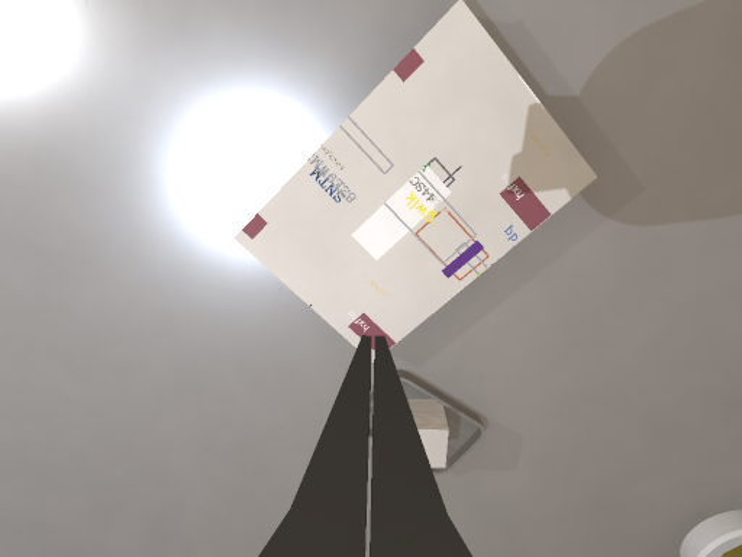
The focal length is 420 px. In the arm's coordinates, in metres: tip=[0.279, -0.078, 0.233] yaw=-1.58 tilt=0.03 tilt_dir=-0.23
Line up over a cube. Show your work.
Cube: at (431, 428)
Going straight down, the gripper lands at: (375, 216)
Offset right in the image ≈ 0.044 m
Offset up in the image ≈ -0.151 m
Image right, in the arm's axes = (cos(yaw), sin(yaw)) = (cos(-1.58), sin(-1.58)) = (-0.009, -1.000)
Image up, in the arm's axes = (-sin(yaw), cos(yaw)) = (1.000, -0.009)
Move = offset right * image right + offset up * image up = 0.044 * (-0.009, -1.000) + (-0.151) * (1.000, -0.009) = (-0.151, -0.043) m
Goal = tip + move = (0.279, -0.078) + (-0.151, -0.043) = (0.128, -0.121) m
Distance to move = sqrt((-0.151)^2 + (-0.043)^2) = 0.157 m
Lined up to begin with (within 0.02 m)? 0.157 >= 0.02, so no
